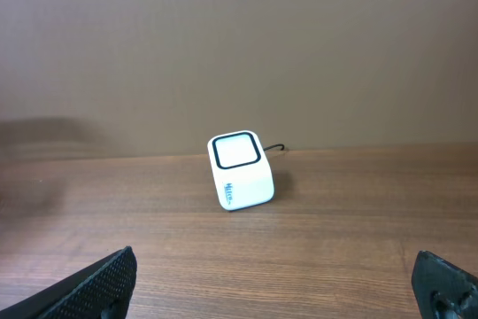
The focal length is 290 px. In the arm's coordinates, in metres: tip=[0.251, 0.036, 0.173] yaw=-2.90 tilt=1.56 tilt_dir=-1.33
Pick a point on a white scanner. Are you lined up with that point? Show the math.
White scanner: pixel (238, 159)
Going straight down, the gripper lands: below the picture
Gap right in the picture ≈ -0.074 m
Gap up in the picture ≈ 0.346 m
Picture right, in the arm's axes = (cos(yaw), sin(yaw)) = (cos(-2.90), sin(-2.90)) = (-0.971, -0.239)
Picture up, in the arm's axes = (-sin(yaw), cos(yaw)) = (0.239, -0.971)
Move = gap right × picture right + gap up × picture up = -0.074 × (-0.971, -0.239) + 0.346 × (0.239, -0.971) = (0.155, -0.318) m
Target = tip + move = (0.251, 0.036) + (0.155, -0.318) = (0.406, -0.282) m
Length of the move = √(0.155² + (-0.318)²) = 0.354 m
Lined up (within 0.02 m)? 0.354 ≥ 0.02, so no
